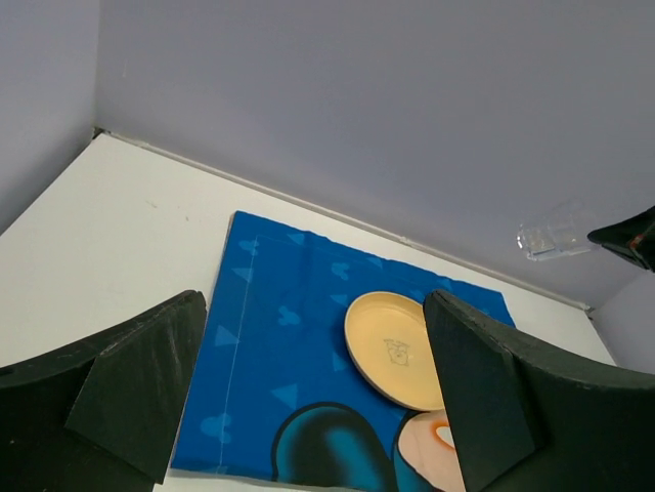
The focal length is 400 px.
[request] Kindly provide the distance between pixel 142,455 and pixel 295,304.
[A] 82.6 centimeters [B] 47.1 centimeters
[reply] B
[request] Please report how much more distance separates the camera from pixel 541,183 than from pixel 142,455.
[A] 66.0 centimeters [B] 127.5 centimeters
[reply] A
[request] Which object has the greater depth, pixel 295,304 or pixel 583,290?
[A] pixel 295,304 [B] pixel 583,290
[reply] B
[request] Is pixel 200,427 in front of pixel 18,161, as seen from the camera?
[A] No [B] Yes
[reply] B
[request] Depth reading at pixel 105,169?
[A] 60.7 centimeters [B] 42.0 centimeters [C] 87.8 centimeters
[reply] A
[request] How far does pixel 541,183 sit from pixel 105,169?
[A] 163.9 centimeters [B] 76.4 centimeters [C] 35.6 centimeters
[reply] B
